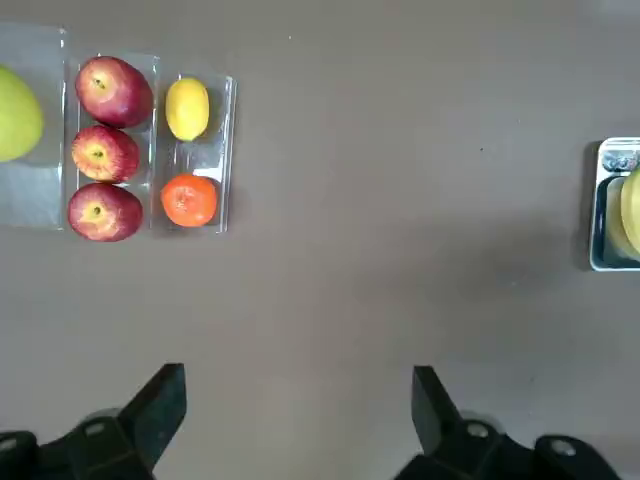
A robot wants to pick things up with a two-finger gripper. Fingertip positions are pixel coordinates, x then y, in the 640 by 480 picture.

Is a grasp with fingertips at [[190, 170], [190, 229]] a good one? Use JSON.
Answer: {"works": true}

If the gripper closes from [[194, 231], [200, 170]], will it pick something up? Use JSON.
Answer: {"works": true}

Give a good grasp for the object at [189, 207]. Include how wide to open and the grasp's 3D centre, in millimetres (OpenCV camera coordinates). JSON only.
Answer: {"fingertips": [[187, 168], [194, 231]], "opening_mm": 90, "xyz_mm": [-187, -65, 557]}

